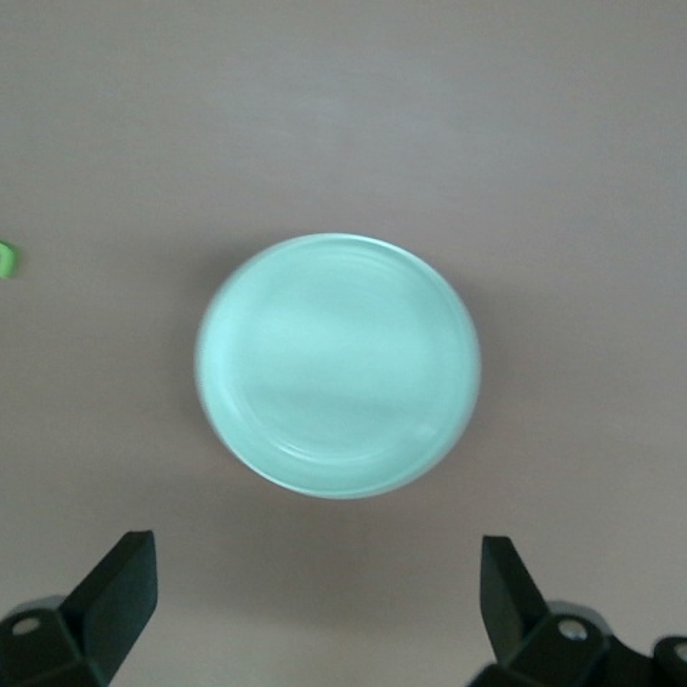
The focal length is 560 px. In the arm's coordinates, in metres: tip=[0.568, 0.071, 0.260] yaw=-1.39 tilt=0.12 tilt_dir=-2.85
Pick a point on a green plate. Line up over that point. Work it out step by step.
Green plate: pixel (338, 367)
Spot straight below the gripper: (337, 344)
Error right in the picture: about 0.001 m
Error up in the picture: about -0.018 m
Picture right, in the arm's axes = (cos(yaw), sin(yaw)) = (cos(-1.39), sin(-1.39)) = (0.180, -0.984)
Picture up, in the arm's axes = (-sin(yaw), cos(yaw)) = (0.984, 0.180)
Move = error right * picture right + error up * picture up = 0.001 * (0.180, -0.984) + (-0.018) * (0.984, 0.180) = (-0.018, -0.004) m
Goal = tip + move = (0.568, 0.071) + (-0.018, -0.004) = (0.550, 0.067) m
Distance to move = sqrt((-0.018)^2 + (-0.004)^2) = 0.018 m
Already lined up (within 0.02 m)? 0.018 < 0.02, so yes
